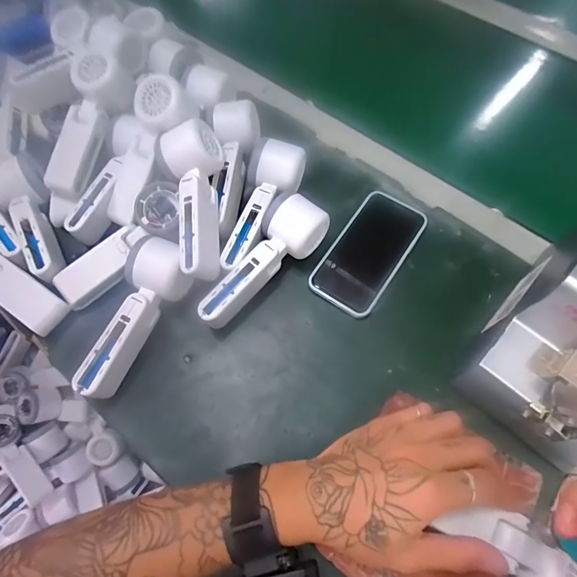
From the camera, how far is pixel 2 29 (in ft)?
1.764

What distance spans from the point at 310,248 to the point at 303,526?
258 mm

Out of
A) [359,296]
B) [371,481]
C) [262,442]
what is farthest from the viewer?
[359,296]

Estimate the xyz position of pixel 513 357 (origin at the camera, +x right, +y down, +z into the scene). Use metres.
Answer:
(0.179, 0.055, 0.314)

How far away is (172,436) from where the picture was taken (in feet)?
1.249

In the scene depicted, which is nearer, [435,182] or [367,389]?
[367,389]

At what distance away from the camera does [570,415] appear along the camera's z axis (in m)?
0.293

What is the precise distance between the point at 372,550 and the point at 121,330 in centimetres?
27.1

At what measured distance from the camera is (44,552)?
0.903ft

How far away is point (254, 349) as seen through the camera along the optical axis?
40.4 cm

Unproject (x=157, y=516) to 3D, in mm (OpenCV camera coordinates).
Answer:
(-95, 165, 288)

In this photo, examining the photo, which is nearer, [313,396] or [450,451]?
[450,451]

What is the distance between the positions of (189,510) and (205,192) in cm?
28.2

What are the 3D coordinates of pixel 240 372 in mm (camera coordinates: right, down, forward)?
(-48, 84, 398)

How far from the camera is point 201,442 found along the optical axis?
0.375 metres

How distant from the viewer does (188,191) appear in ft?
1.280

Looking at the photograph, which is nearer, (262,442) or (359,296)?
(262,442)

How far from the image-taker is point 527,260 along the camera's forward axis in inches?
16.69

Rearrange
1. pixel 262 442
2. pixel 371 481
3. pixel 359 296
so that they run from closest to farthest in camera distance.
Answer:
1. pixel 371 481
2. pixel 262 442
3. pixel 359 296

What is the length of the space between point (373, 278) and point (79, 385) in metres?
0.301

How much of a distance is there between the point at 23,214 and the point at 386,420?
0.407m

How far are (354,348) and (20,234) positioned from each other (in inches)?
14.07

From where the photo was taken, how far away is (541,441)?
1.070 feet
